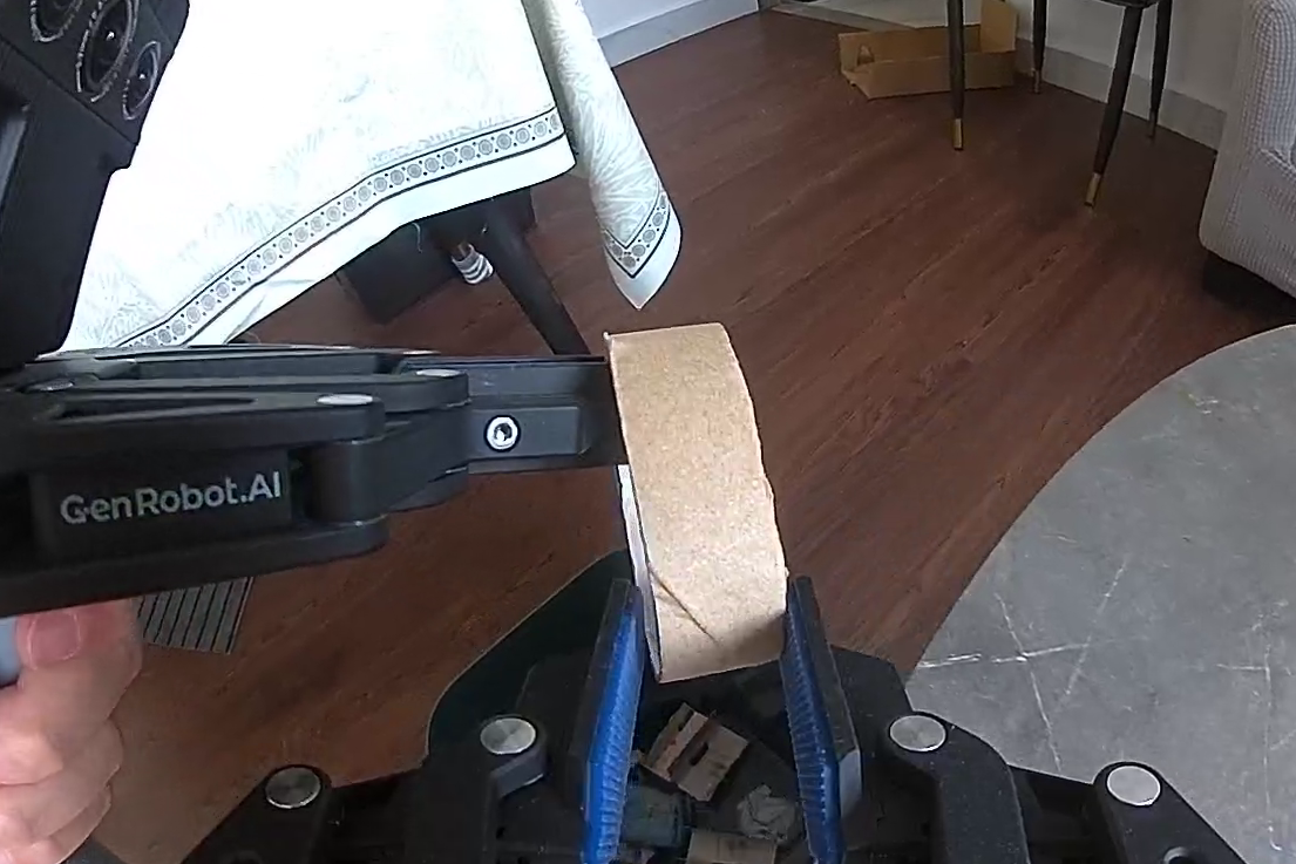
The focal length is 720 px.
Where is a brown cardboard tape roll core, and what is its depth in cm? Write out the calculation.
Position in the image: (705, 501)
Opposite edges: (637, 509), (769, 488)
Size in the image = sqrt((769 - 637)^2 + (509 - 488)^2) = 134 px
Real size: about 2.1 cm
Distance from the camera = focal length * real size / size in the image = 720 * 2.1 / 134 = 11.3 cm
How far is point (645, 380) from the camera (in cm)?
12.3
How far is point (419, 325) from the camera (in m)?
1.156
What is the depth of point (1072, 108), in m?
1.388
